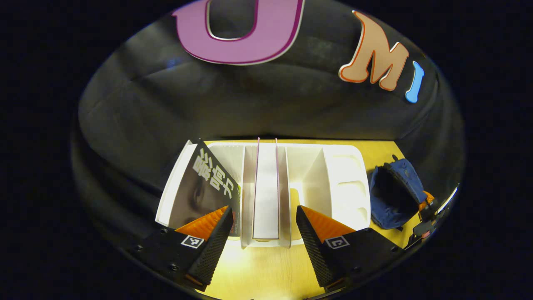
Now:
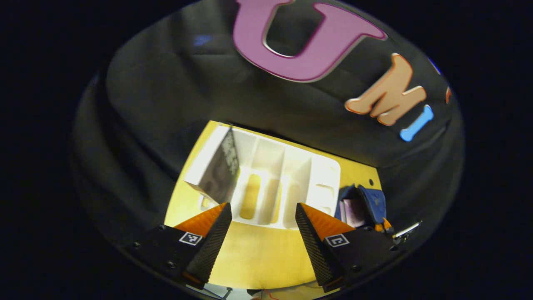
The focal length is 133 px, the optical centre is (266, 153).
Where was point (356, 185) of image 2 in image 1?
[381, 164]
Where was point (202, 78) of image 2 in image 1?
[169, 96]
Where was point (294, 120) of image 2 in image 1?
[288, 114]
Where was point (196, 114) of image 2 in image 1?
[179, 137]
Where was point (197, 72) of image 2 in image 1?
[161, 90]
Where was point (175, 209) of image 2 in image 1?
hidden
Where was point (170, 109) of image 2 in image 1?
[151, 139]
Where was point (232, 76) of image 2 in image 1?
[198, 81]
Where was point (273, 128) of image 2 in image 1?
[269, 130]
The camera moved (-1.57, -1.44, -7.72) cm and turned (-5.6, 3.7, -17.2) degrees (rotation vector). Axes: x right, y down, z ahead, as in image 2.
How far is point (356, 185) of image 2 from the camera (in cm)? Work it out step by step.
Same point in image 1: (381, 164)
Lens distortion: too large to triangulate
Depth ≈ 62.3 cm
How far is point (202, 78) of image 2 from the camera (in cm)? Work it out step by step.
Same point in image 1: (169, 96)
Lens distortion: too large to triangulate
Depth ≈ 26.7 cm
